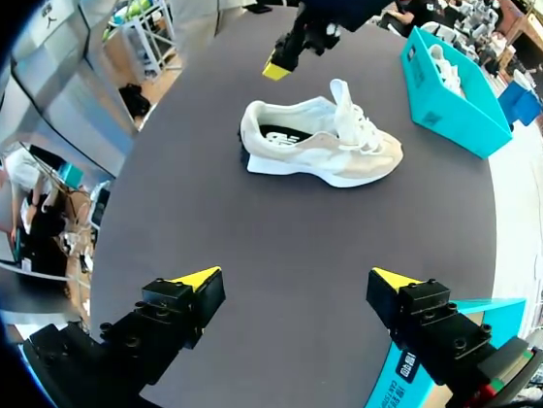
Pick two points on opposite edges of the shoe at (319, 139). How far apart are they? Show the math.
Actual size ≈ 14.6 cm
Opposite edges: (309, 100), (332, 185)
Size in the image = √((332 − 309)² + (185 − 100)²) = 88 px
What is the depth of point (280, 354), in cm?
26.4
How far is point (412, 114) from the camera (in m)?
0.431
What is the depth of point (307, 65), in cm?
46.3
